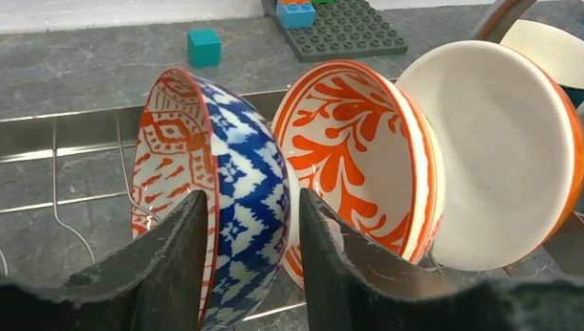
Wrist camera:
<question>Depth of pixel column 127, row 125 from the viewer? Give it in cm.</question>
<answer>24.5 cm</answer>
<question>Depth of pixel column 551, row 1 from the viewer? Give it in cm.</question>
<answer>63.3 cm</answer>
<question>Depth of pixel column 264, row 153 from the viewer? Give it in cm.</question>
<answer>14.3 cm</answer>
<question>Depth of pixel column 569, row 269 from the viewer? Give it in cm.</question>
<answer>24.4 cm</answer>
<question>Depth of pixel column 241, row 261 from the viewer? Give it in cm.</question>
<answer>13.3 cm</answer>
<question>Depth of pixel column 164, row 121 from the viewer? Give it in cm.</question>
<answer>20.8 cm</answer>
